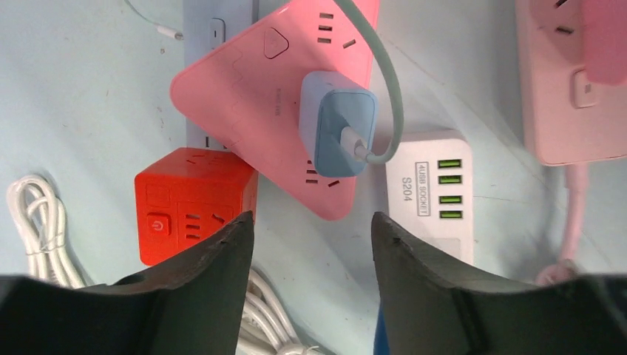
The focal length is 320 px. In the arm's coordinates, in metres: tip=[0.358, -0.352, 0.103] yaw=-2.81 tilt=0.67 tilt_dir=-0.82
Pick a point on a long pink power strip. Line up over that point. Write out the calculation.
Long pink power strip: pixel (236, 90)
Where the gripper would land: (340, 184)
Offset right in the image ~ -0.057 m
Offset up in the image ~ 0.059 m
Image right, in the arm's axes = (cos(yaw), sin(yaw)) = (cos(-2.81), sin(-2.81)) = (-0.946, -0.326)
Image up, in the arm's axes = (-sin(yaw), cos(yaw)) = (0.326, -0.946)
Move = offset right * image right + offset up * image up = -0.057 * (-0.946, -0.326) + 0.059 * (0.326, -0.946) = (0.073, -0.037) m
New position = tip + move = (0.358, -0.352) + (0.073, -0.037) = (0.431, -0.389) m
Length of the move = sqrt(0.073**2 + (-0.037)**2) = 0.082 m
Lined up before the move (within 0.02 m)? 0.082 >= 0.02, so no
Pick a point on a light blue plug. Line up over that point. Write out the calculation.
Light blue plug: pixel (338, 103)
Where the gripper would land: (340, 184)
Offset right in the image ~ 0.011 m
Offset up in the image ~ 0.052 m
Image right, in the arm's axes = (cos(yaw), sin(yaw)) = (cos(-2.81), sin(-2.81)) = (-0.946, -0.326)
Image up, in the arm's axes = (-sin(yaw), cos(yaw)) = (0.326, -0.946)
Move = offset right * image right + offset up * image up = 0.011 * (-0.946, -0.326) + 0.052 * (0.326, -0.946) = (0.007, -0.053) m
New position = tip + move = (0.358, -0.352) + (0.007, -0.053) = (0.365, -0.405) m
Length of the move = sqrt(0.007**2 + (-0.053)**2) = 0.053 m
Lined up before the move (within 0.02 m)? 0.053 >= 0.02, so no
